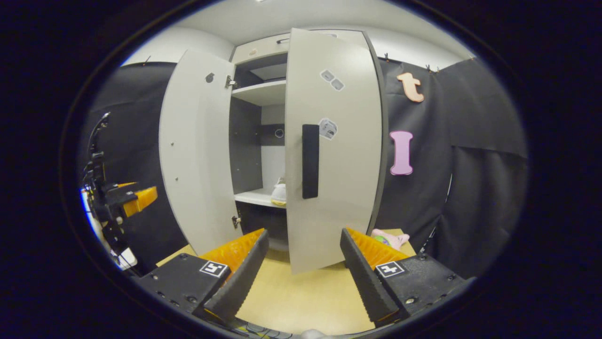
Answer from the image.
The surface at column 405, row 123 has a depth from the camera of 76 centimeters.
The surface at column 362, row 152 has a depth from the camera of 34 centimeters.
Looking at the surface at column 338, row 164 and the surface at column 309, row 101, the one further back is the surface at column 338, row 164.
